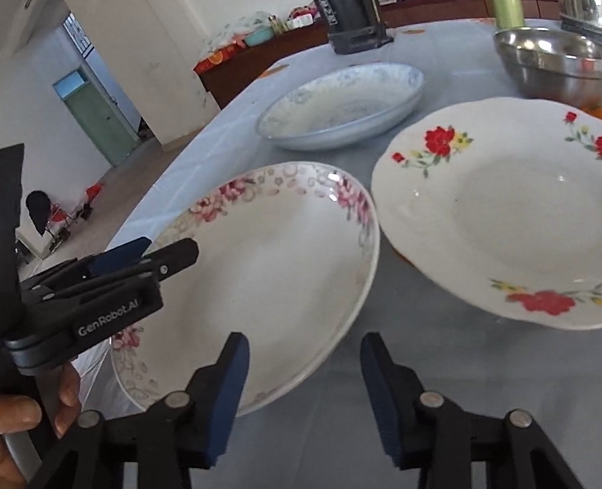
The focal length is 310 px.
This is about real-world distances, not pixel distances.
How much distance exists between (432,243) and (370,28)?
538 millimetres

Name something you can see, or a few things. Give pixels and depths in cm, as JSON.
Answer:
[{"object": "red-flowered plate", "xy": [529, 215], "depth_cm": 13.3}]

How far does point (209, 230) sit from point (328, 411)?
15.8cm

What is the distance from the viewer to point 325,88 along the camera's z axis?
33.9cm

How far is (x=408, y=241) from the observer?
0.407 ft

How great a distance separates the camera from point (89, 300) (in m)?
0.122

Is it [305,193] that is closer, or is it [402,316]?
[402,316]

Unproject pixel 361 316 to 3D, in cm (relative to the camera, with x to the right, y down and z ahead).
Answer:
(2.9, 3.4, 14.4)

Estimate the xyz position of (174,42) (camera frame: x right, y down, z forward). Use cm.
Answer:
(-131.5, -213.8, 256.6)

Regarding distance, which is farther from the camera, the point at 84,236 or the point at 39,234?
the point at 39,234

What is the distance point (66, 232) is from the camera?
12.330 feet

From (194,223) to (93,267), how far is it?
8.6 cm

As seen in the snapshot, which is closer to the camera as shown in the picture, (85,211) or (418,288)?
(418,288)

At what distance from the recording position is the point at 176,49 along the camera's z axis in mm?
2635

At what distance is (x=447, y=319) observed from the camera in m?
0.124

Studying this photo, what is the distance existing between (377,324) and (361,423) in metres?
0.047

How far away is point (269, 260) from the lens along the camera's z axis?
192mm

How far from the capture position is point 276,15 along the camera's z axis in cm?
219.3
